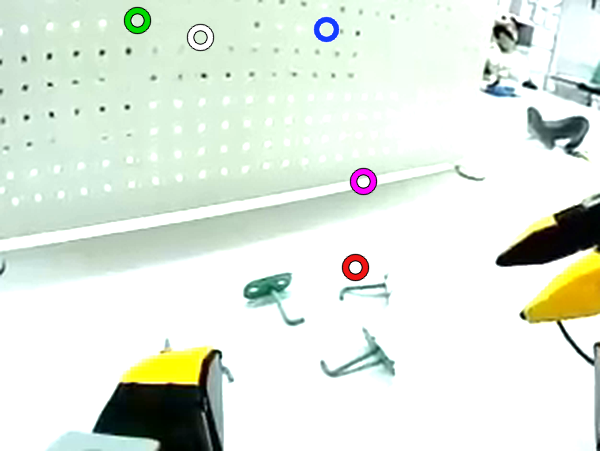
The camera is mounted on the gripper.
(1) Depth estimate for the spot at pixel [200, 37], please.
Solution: 34.9 cm.
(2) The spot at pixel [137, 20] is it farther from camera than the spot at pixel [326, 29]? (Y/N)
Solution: N.
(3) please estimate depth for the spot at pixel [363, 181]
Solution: 55.3 cm.
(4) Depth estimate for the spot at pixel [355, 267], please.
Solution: 38.6 cm.
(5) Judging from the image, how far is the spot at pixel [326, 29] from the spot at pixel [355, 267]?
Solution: 25.6 cm.
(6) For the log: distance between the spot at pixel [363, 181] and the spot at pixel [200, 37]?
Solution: 30.0 cm.
